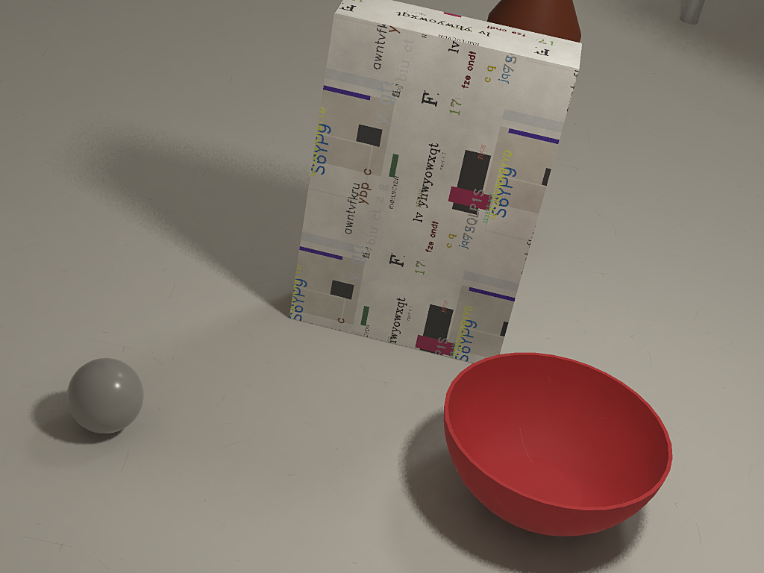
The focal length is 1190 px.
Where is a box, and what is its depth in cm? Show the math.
Pixel: (428, 175)
Edge pixels: (388, 342), (462, 16)
Apparent span = √((462 − 388)² + (342 − 16)²) = 334 px
Real span ≈ 29.4 cm
Distance = focal length × real span ÷ apparent span = 1190 × 29.4 ÷ 334 = 104.7 cm
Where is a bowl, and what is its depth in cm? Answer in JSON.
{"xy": [554, 443], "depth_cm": 96.6}
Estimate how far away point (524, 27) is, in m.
1.07
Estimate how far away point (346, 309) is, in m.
1.04
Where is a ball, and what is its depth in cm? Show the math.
Pixel: (105, 395)
Edge pixels: (67, 395), (143, 395)
Apparent span = 143 − 67 = 76 px
Real span ≈ 5.5 cm
Distance = focal length × real span ÷ apparent span = 1190 × 5.5 ÷ 76 = 86.1 cm
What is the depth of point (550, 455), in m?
0.96
